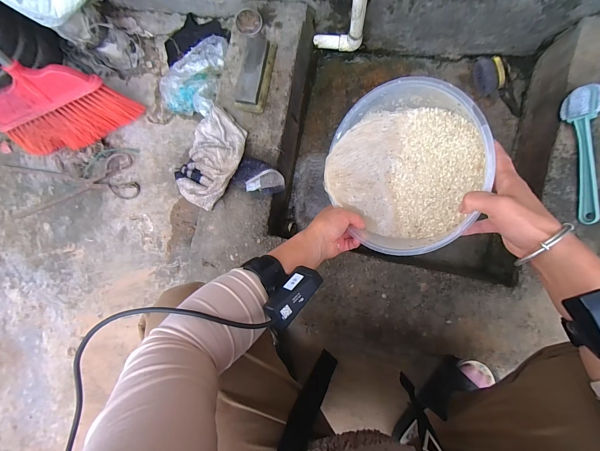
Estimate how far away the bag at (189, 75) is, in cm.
63.9
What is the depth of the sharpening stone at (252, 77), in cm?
54.6
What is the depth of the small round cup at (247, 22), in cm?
55.2
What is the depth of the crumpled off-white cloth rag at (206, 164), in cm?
55.4
